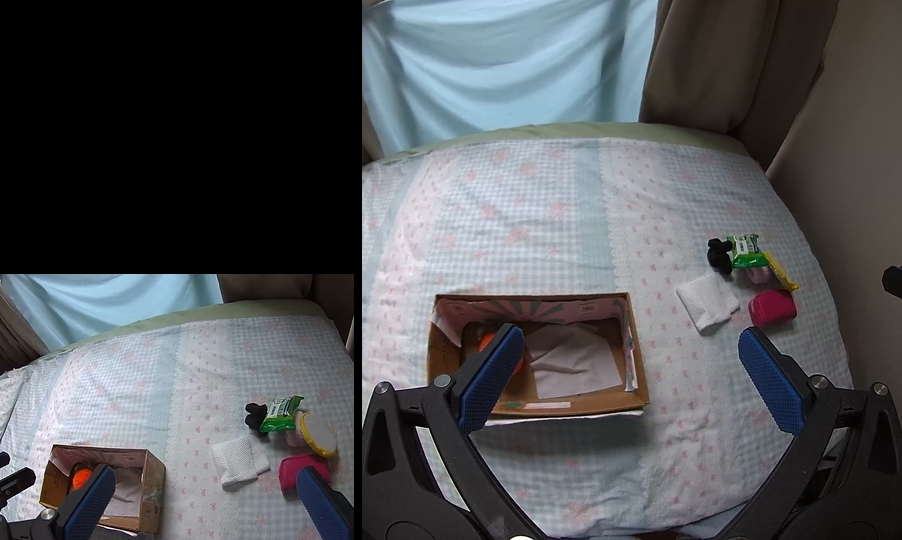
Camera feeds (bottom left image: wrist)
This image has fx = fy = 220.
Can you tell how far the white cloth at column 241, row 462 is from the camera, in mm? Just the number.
453
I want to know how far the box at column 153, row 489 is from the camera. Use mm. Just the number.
416
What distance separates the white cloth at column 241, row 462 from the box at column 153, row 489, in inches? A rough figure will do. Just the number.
8
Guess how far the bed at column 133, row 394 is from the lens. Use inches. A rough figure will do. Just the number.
25
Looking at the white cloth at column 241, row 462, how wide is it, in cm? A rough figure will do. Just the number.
11
